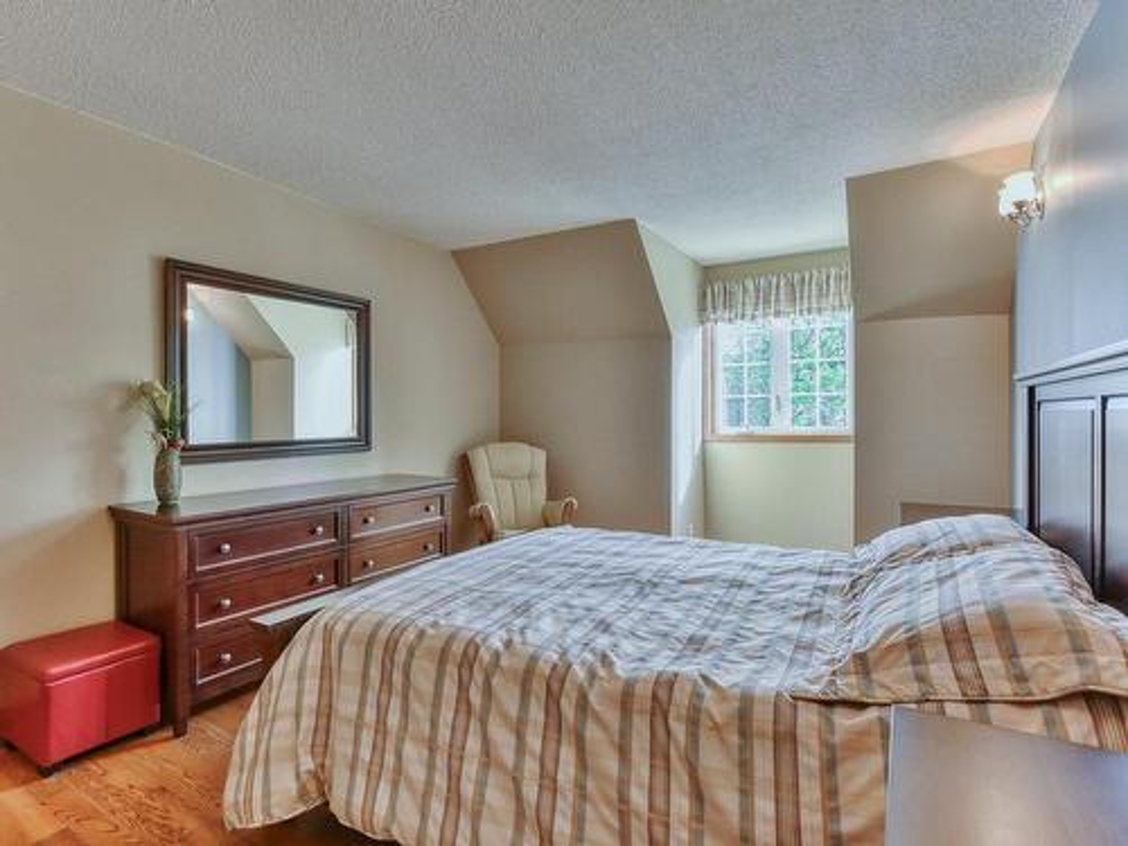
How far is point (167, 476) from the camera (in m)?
2.521
